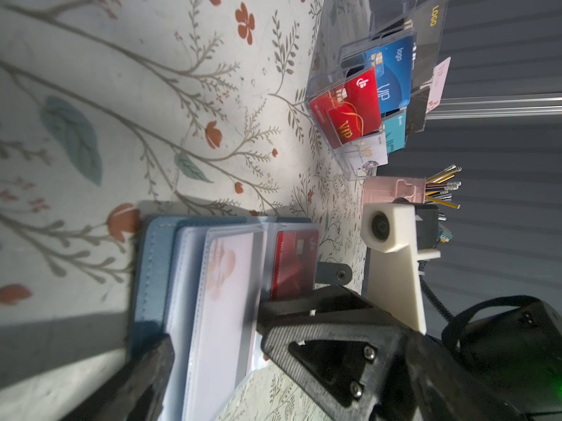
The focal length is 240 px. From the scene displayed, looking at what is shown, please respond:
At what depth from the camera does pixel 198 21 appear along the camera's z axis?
10.0cm

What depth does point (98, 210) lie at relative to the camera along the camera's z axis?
7.7 cm

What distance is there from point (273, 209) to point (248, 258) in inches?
1.96

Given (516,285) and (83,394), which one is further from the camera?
(516,285)

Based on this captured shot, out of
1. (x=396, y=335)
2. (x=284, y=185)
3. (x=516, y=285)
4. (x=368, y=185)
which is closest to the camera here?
(x=396, y=335)

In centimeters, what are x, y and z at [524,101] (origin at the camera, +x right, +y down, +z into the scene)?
(59.5, -24.9, 55.5)

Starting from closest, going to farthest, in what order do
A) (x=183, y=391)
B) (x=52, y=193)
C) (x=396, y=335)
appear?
(x=52, y=193) → (x=183, y=391) → (x=396, y=335)

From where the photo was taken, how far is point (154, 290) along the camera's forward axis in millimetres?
91

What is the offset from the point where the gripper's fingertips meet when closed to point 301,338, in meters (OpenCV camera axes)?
(0.010, 0.016, 0.039)

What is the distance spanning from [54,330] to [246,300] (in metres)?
0.083

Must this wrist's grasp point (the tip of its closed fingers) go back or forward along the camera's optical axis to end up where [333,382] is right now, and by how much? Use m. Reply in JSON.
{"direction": "forward", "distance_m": 0.047}

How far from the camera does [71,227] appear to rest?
0.233 feet

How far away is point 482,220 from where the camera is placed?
1.935 feet

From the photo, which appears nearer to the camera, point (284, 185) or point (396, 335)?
point (396, 335)

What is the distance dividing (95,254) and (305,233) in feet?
0.456

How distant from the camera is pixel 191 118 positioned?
0.103 m

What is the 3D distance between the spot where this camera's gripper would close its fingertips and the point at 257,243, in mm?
60

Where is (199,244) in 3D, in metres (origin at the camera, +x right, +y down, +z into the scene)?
(-0.034, 0.013, 0.101)

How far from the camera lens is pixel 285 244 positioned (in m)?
0.164

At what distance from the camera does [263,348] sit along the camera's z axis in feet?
0.428

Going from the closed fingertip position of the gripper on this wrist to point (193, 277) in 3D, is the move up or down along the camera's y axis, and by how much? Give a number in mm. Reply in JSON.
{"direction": "up", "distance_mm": 25}

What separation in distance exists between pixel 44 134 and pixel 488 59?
69.6 centimetres

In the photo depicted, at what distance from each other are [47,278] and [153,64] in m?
0.072

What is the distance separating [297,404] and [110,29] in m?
0.338

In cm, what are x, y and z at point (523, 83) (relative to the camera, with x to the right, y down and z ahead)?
(55.3, -27.2, 52.0)

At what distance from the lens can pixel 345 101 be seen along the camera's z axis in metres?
0.205

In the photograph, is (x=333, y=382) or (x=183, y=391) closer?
(x=183, y=391)
